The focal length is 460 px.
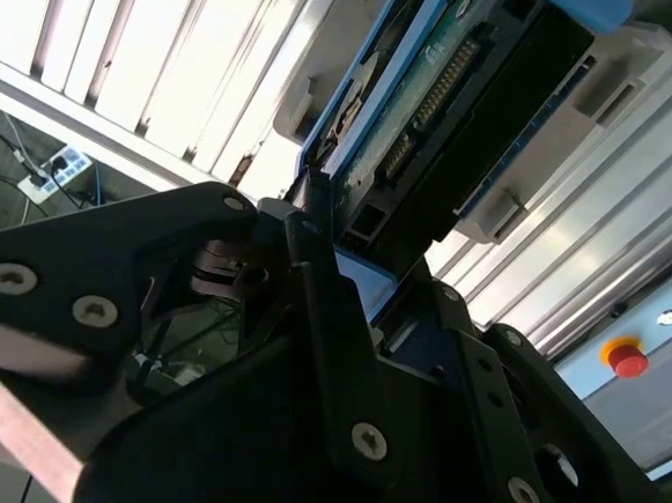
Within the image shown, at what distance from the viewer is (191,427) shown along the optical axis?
61mm

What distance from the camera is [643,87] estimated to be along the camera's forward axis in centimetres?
30.4

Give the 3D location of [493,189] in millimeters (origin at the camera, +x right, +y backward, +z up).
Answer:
(124, -365, 49)

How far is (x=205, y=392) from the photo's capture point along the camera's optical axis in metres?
0.067

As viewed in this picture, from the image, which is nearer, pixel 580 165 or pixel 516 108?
pixel 516 108

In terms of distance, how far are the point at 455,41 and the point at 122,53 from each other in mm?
287

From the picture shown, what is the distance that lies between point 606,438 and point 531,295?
36.1 centimetres

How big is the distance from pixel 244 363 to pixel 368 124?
0.315ft

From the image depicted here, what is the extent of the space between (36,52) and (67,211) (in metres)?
1.120

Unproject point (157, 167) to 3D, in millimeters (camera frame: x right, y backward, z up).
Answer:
(-144, -365, 68)

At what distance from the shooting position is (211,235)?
0.326ft

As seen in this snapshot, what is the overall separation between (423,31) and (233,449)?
12.1 cm

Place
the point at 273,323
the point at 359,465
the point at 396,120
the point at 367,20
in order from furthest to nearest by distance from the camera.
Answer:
the point at 367,20, the point at 396,120, the point at 273,323, the point at 359,465

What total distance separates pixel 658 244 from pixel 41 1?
519mm

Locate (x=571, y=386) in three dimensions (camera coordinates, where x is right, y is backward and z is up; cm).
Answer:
(23.1, -45.4, -13.3)

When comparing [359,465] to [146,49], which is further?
[146,49]

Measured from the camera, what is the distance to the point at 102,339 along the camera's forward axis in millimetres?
64

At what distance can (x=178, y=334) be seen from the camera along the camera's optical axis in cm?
146.9

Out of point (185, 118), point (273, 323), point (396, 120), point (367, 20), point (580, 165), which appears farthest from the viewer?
point (580, 165)

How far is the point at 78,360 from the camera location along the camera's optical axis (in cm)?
6.1

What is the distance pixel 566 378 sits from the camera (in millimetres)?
449

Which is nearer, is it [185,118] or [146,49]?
[146,49]

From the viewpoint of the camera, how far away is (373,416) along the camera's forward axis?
69 mm
